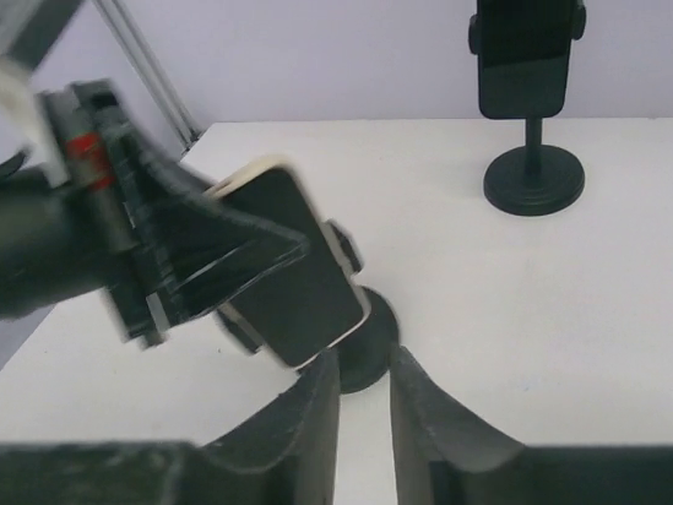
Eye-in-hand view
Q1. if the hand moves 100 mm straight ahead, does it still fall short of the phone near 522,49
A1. Yes.

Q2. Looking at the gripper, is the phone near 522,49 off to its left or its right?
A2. Right.

